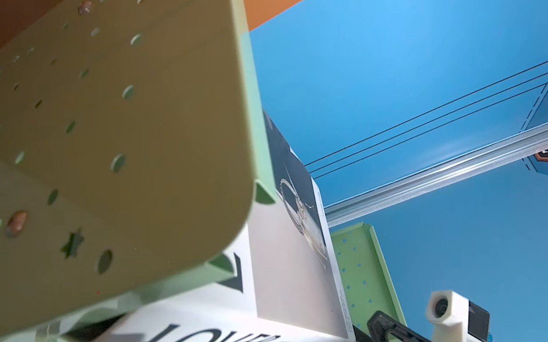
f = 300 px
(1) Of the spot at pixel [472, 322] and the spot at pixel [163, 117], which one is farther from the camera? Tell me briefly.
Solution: The spot at pixel [472, 322] lies farther out.
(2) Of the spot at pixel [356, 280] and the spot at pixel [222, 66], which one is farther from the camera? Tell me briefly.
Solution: The spot at pixel [356, 280] lies farther out.
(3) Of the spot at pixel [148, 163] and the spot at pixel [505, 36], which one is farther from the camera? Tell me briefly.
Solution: The spot at pixel [505, 36] lies farther out.
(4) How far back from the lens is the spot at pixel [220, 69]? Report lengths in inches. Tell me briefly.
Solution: Roughly 4 inches from the viewpoint.
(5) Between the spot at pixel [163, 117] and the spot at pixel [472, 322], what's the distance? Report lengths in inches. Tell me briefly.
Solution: 13 inches
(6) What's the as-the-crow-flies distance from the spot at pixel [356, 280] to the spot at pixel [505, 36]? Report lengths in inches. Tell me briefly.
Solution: Roughly 16 inches.
